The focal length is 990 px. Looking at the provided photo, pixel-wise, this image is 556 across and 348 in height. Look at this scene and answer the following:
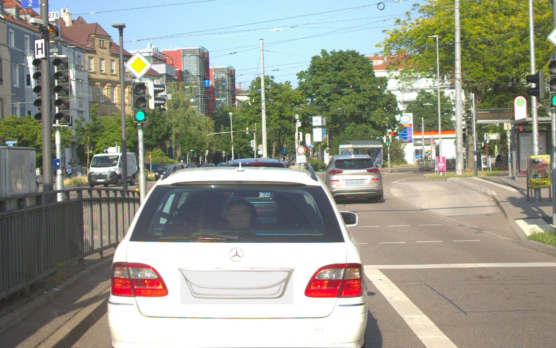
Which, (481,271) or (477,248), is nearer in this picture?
(481,271)

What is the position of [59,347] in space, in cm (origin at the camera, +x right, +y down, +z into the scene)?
(-166, 135, 764)

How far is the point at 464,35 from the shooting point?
209 feet

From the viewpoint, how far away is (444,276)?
42.1 ft

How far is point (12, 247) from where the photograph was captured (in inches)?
344

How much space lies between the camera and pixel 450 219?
79.2ft

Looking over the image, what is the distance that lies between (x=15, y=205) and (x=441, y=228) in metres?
13.7

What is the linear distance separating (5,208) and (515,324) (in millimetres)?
4772

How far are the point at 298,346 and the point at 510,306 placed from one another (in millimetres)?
5010

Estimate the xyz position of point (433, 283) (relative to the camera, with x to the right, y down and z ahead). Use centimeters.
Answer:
(195, 139, 1234)

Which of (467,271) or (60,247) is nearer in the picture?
(60,247)

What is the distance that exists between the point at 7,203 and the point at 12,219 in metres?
0.29

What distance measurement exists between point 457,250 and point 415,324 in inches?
287

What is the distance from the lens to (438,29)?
214ft

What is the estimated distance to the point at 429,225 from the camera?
22250 mm

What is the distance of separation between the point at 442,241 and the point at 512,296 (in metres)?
7.28

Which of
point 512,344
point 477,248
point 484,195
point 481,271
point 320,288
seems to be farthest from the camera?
point 484,195

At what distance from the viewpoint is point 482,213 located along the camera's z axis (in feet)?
83.0

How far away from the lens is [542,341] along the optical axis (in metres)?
8.38

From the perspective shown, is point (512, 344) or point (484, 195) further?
point (484, 195)

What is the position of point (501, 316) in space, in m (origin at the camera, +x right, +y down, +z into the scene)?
(2.21, 1.43, 9.74)

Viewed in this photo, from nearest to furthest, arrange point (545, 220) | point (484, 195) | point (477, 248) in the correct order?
point (477, 248), point (545, 220), point (484, 195)

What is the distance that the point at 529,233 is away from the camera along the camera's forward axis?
63.2 feet
